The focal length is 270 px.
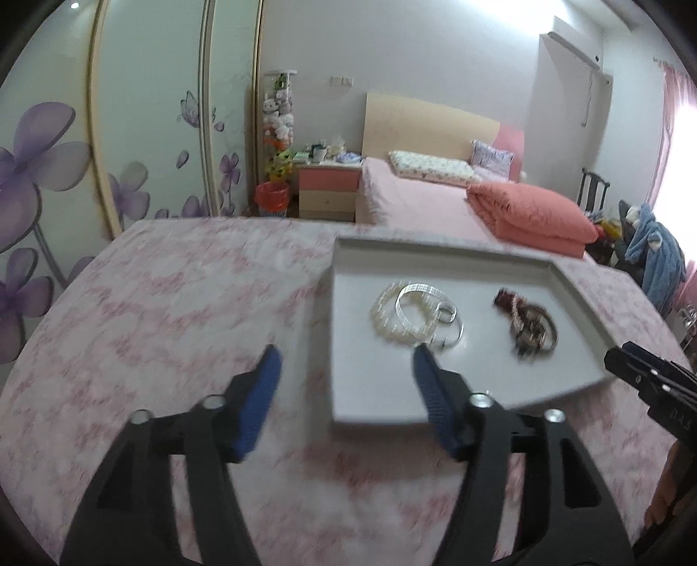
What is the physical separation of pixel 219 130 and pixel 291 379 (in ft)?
5.33

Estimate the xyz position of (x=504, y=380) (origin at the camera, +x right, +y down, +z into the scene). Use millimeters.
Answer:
(139, 85, 196)

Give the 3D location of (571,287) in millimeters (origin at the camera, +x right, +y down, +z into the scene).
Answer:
(310, 4, 275)

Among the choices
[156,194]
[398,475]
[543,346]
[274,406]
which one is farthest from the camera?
[156,194]

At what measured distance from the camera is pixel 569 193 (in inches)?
82.96

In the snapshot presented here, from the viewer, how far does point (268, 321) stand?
234mm

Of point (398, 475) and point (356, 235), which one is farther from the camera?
point (356, 235)

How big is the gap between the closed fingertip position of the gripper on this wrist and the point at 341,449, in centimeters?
7.5

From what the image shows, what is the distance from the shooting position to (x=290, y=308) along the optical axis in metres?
0.25

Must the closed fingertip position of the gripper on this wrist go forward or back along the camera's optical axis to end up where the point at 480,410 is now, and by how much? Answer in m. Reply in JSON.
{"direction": "back", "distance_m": 0.064}

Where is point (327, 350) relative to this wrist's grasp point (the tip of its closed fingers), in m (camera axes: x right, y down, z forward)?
(-0.016, 0.020, 0.084)

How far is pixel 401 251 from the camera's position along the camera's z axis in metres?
0.30

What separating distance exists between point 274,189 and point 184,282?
177.4 cm

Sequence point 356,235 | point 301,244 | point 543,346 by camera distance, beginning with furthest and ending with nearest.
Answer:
point 356,235, point 301,244, point 543,346

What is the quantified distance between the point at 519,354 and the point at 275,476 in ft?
0.78

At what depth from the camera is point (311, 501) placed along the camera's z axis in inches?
4.70

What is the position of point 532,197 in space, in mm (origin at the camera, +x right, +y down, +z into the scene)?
(942, -440, 1069)

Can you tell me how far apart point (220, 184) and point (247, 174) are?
20.54 inches

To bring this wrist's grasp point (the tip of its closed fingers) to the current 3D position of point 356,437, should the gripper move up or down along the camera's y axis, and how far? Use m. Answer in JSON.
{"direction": "down", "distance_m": 0.066}

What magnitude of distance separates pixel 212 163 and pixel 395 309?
4.722 ft

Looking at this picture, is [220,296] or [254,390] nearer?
[254,390]

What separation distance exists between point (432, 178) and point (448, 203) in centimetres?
36.4

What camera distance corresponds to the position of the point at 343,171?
1.79 m

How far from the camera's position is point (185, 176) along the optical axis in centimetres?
105.8

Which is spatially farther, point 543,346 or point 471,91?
point 471,91

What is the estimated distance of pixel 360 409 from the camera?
0.17m

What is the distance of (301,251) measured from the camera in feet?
1.08
